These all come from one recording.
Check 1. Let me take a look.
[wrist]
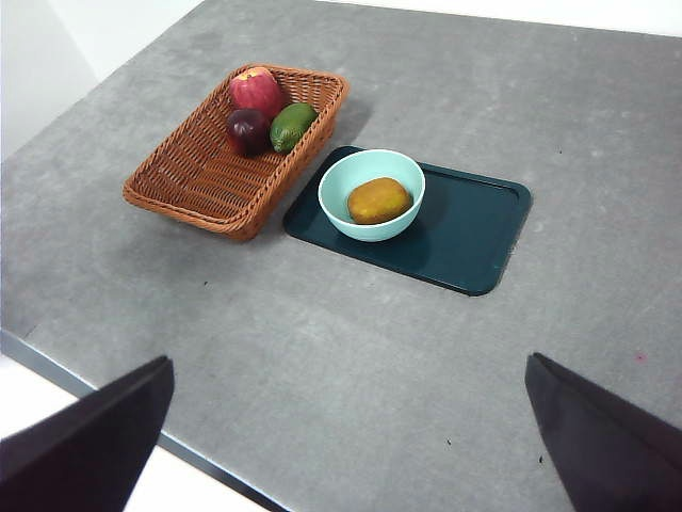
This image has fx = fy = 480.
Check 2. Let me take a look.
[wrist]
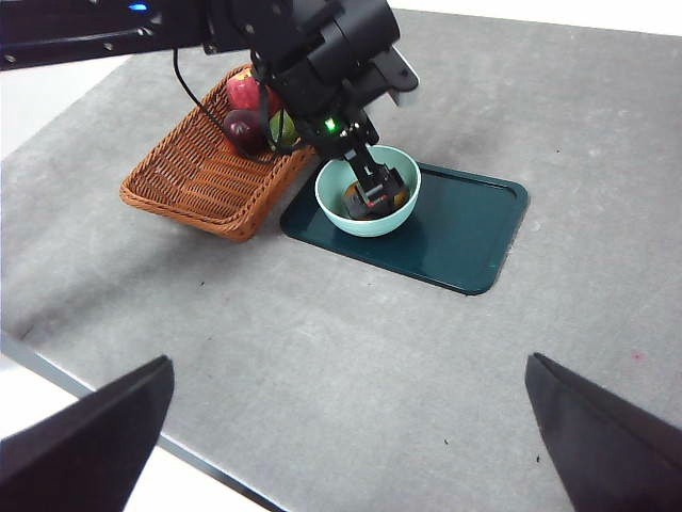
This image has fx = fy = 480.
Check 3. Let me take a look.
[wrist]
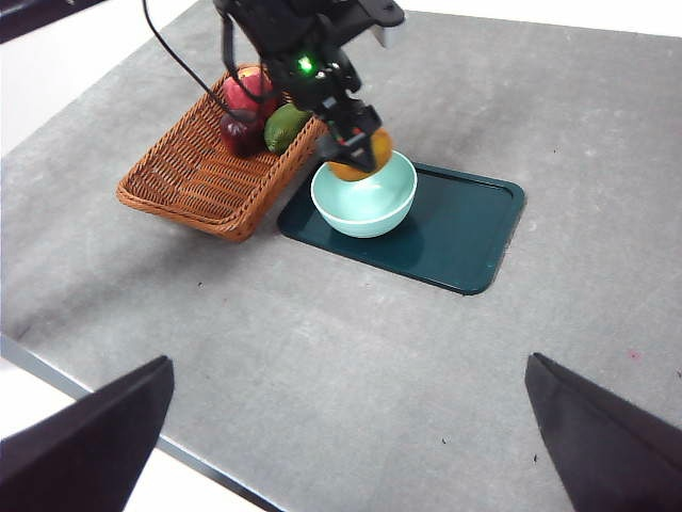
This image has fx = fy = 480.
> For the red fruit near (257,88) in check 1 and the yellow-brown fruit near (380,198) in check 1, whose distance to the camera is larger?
the red fruit
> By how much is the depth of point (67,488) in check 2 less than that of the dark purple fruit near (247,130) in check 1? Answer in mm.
546mm
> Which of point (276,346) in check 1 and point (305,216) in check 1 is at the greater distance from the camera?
point (305,216) in check 1
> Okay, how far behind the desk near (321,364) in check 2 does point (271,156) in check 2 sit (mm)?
187mm
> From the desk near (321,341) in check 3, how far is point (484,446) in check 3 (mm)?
181mm
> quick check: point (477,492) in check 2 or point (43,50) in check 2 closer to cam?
point (43,50) in check 2
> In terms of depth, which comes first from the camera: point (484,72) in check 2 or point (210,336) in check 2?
point (210,336) in check 2
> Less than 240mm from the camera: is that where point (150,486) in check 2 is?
no
